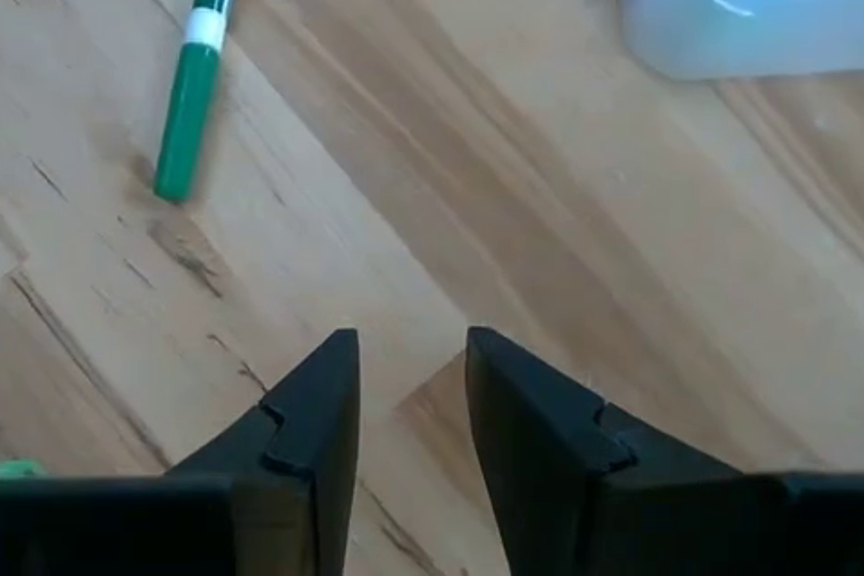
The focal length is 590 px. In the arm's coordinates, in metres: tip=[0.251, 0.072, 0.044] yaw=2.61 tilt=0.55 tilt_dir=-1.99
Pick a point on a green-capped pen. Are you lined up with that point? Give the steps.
Green-capped pen: at (191, 96)
Going straight down, the gripper lands at: (414, 354)
Error right in the image: about -0.064 m
Error up in the image: about 0.073 m
Image right, in the arm's axes = (cos(yaw), sin(yaw)) = (cos(2.61), sin(2.61)) = (-0.862, 0.507)
Image up, in the arm's axes = (-sin(yaw), cos(yaw)) = (-0.507, -0.862)
Move = error right * image right + error up * image up = -0.064 * (-0.862, 0.507) + 0.073 * (-0.507, -0.862) = (0.018, -0.095) m
New position = tip + move = (0.251, 0.072) + (0.018, -0.095) = (0.269, -0.023) m
Length of the move = sqrt(0.018^2 + (-0.095)^2) = 0.097 m
Lined up (within 0.02 m)? 0.097 >= 0.02, so no
